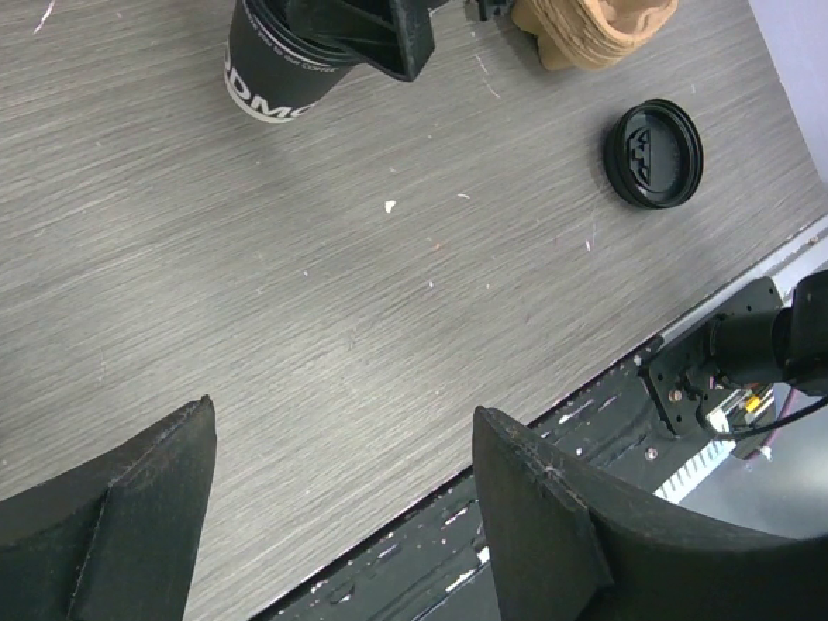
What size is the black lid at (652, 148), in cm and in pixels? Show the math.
True span ≈ 9.2 cm
Edge pixels: (652, 100), (652, 207)
Span in pixels = 207 - 100 = 107 px
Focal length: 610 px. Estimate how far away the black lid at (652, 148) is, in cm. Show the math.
Depth = focal length × true span / span in pixels = 610 × 9.2 / 107 = 52.4 cm
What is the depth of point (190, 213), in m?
0.376
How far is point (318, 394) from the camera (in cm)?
39.6
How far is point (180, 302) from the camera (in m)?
0.368
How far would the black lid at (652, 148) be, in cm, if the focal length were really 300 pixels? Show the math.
Depth = focal length × true span / span in pixels = 300 × 9.2 / 107 = 25.8 cm
